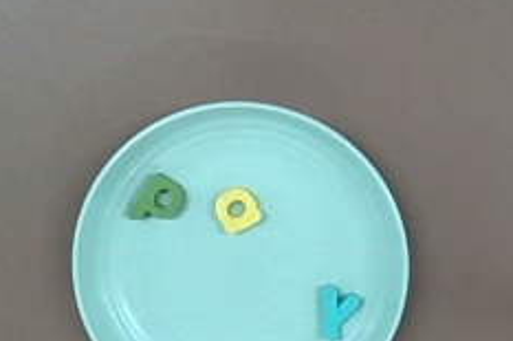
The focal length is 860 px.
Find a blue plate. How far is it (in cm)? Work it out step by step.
Location: (236, 324)
Edges: (73, 265), (408, 265)
Size in the image = 408 - 73 = 335 px
Real size ≈ 19.9 cm
Distance from the camera = focal length * real size / size in the image = 860 * 19.9 / 335 = 51.1 cm
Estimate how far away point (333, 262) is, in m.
0.526
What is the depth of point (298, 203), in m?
0.518
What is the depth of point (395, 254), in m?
0.509
